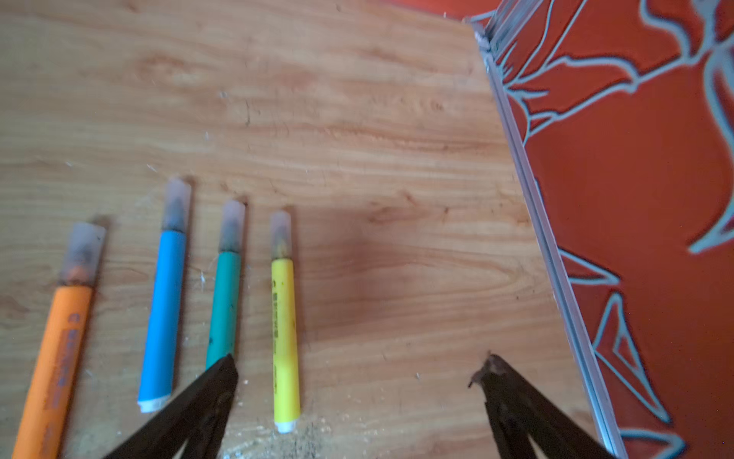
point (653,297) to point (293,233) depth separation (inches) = 1.5
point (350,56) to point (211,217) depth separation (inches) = 3.7
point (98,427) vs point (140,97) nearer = point (98,427)
